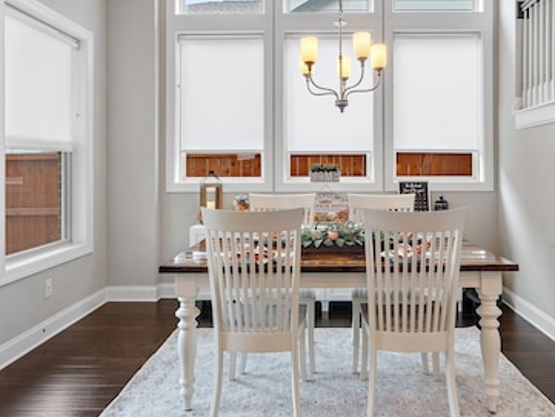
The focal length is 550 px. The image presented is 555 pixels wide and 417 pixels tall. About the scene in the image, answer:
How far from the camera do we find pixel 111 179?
16.3ft

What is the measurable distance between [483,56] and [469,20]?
35 cm

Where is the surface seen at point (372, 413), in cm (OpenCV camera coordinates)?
(45, 94, 256)

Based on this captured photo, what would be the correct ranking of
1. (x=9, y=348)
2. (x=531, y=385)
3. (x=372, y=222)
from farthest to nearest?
(x=9, y=348), (x=531, y=385), (x=372, y=222)

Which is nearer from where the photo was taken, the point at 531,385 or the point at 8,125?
the point at 531,385

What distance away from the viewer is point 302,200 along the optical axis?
12.5 ft

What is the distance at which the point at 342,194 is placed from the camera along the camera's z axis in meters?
4.96

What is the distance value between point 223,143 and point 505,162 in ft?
8.30

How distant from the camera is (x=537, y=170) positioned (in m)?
3.91

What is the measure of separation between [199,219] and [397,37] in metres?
2.46

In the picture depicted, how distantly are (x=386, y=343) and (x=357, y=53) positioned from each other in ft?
5.20

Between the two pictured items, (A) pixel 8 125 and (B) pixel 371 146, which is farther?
(B) pixel 371 146

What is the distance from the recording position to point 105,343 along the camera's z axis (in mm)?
3849

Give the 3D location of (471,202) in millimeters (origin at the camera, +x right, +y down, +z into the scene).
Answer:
(1774, -58, 4900)

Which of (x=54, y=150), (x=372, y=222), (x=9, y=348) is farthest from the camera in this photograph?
(x=54, y=150)

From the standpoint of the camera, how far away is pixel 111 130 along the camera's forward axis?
4.95 m

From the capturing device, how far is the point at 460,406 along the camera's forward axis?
271cm

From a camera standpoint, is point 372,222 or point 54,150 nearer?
point 372,222

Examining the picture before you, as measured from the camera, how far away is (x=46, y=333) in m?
3.97

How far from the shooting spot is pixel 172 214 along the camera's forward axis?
5153 millimetres

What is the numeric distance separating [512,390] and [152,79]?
3.75 metres

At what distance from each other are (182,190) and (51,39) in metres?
1.66

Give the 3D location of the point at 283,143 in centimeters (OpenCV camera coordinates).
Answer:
(6, -60, 504)
